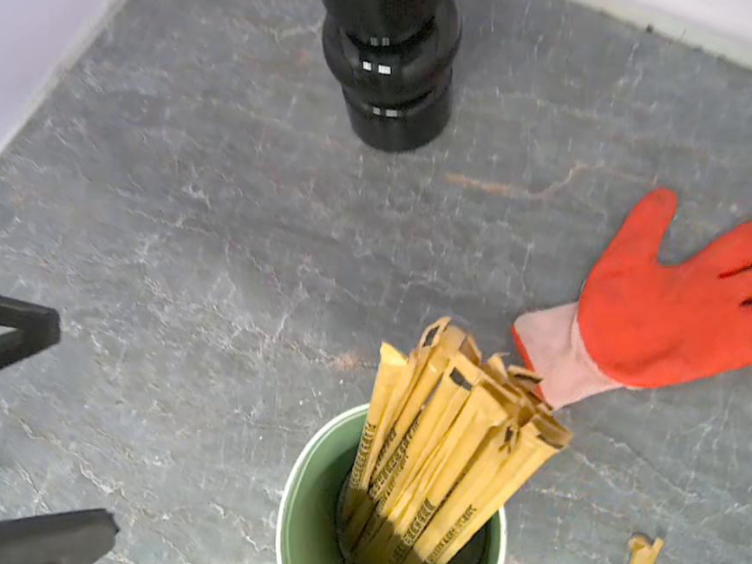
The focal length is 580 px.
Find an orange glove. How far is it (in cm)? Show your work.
Location: (657, 326)
Opposite edges: (656, 190), (703, 376)
Apparent size = sqrt((703 - 656)**2 + (376 - 190)**2) = 192 px
Physical size ~ 13.4 cm
Depth = focal length * physical size / apparent size = 580 * 13.4 / 192 = 40.5 cm
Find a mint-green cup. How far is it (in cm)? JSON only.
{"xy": [310, 558], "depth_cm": 29.3}
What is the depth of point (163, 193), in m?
0.535
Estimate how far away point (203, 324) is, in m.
0.486
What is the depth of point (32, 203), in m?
0.561
